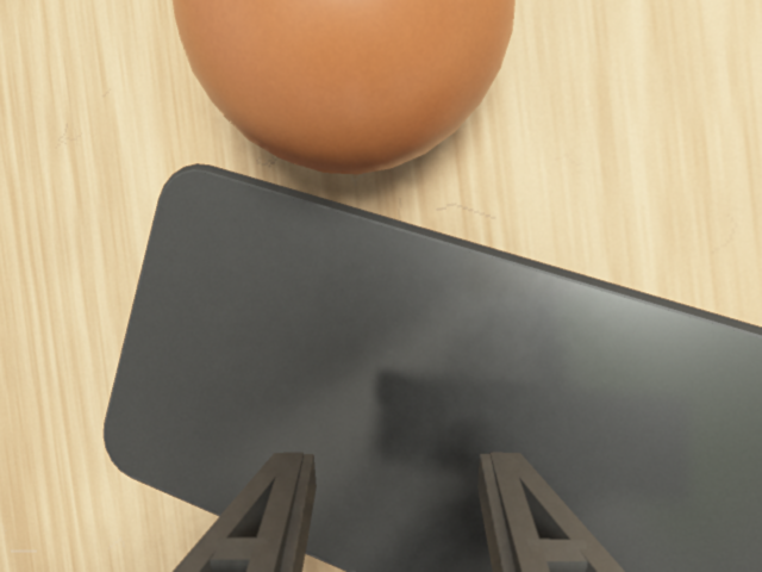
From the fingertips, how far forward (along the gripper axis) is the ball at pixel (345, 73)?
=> 0.011 metres.
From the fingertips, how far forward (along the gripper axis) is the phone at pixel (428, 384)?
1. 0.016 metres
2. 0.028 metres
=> 2.
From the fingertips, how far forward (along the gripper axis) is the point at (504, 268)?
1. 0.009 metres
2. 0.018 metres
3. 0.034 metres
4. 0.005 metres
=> 3.
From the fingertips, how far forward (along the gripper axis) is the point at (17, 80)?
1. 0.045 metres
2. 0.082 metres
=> 2.
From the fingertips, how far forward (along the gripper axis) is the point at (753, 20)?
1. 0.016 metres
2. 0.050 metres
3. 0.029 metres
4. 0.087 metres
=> 2.
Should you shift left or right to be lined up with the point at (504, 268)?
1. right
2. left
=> 1.
